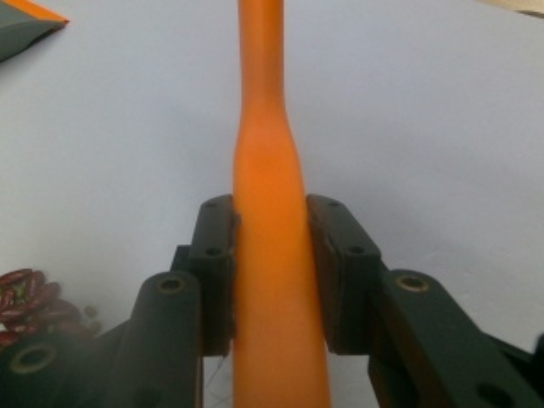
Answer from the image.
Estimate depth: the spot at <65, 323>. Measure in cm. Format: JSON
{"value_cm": 15.0}
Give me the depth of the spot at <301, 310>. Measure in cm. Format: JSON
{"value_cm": 8.0}
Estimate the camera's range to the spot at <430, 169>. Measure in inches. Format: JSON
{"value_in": 7.7}
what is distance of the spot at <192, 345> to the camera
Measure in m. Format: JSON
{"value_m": 0.053}
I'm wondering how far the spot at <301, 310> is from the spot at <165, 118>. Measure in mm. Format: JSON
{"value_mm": 169}
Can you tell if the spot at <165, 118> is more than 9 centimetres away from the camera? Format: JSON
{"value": true}
